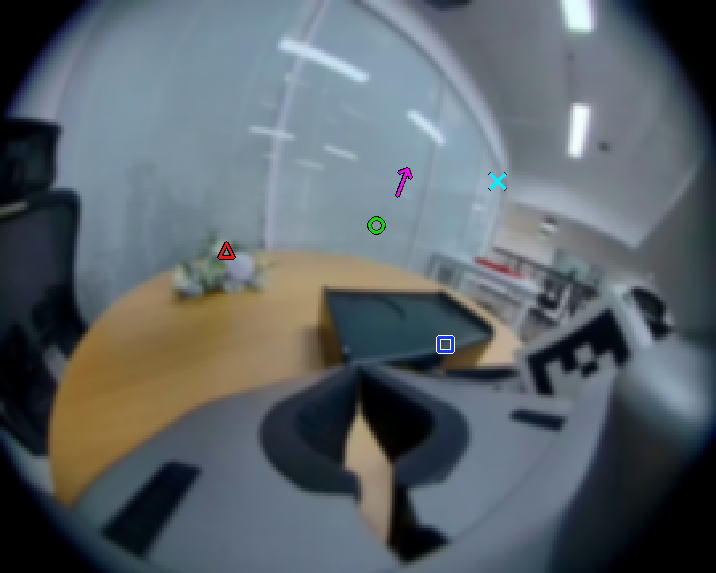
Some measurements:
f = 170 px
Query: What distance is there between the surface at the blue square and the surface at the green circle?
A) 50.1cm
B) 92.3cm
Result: B
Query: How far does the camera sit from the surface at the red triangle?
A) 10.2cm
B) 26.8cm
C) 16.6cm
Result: B
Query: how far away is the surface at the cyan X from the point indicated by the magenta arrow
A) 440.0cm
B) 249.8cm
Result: B
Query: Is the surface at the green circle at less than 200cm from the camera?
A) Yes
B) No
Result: A
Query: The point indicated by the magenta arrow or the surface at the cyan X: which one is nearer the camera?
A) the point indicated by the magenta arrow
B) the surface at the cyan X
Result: A
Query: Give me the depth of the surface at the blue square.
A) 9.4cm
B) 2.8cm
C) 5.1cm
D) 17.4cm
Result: D
